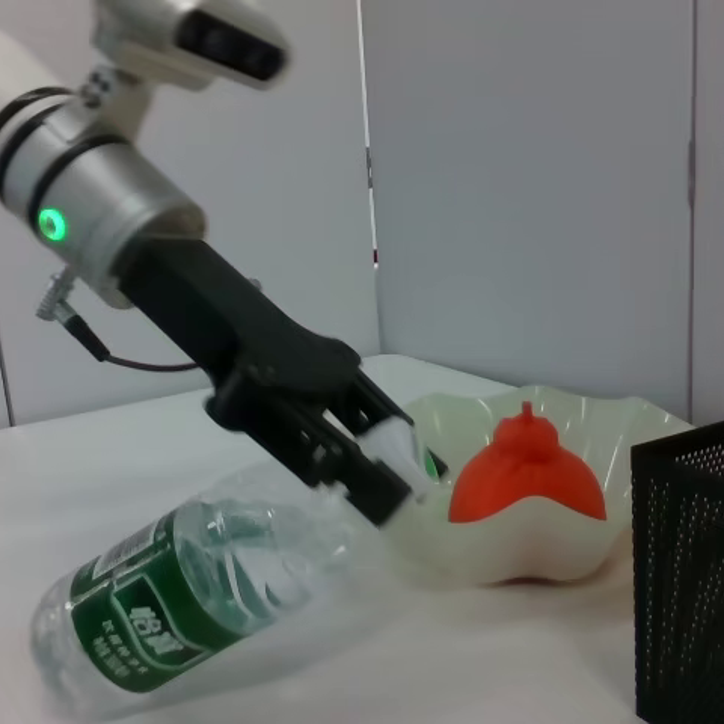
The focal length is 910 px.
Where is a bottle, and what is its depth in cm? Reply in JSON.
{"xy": [234, 561], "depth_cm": 34.1}
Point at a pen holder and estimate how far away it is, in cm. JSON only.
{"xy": [720, 490], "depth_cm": 30.5}
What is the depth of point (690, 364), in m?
0.702
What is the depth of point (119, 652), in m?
0.356
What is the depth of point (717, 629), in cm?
31.7
